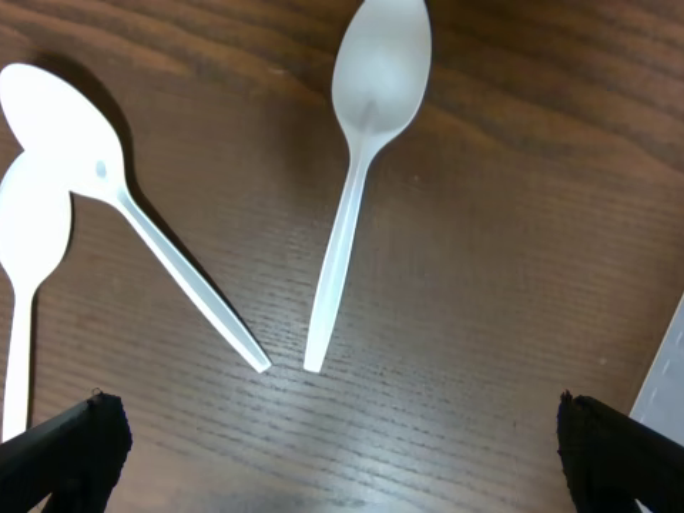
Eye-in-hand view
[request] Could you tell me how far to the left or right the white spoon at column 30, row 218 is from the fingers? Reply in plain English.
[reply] For the fingers to line up with the white spoon at column 30, row 218, the hand should shift 14.2 cm left.
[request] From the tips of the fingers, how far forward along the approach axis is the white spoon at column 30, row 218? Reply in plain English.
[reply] The axial distance from the jaws to the white spoon at column 30, row 218 is 12.8 cm.
